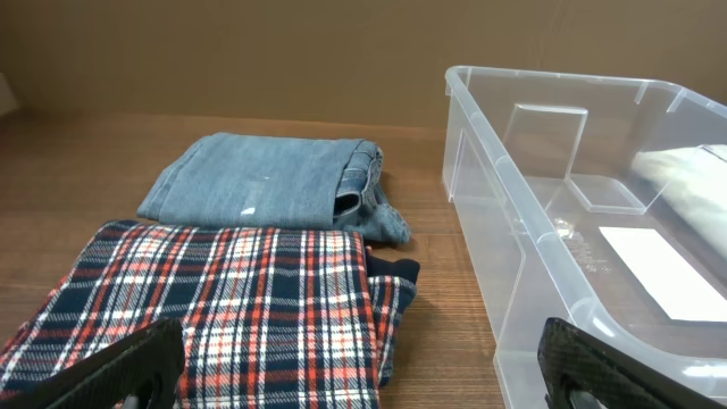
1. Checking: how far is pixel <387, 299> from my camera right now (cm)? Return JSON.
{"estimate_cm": 25.6}
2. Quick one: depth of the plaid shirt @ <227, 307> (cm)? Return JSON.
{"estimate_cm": 24.2}
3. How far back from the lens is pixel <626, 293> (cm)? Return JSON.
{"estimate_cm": 33.3}
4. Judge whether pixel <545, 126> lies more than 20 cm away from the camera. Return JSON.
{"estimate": true}
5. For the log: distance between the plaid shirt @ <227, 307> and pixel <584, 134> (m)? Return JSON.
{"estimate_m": 0.458}
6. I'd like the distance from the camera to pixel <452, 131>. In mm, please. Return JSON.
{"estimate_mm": 412}
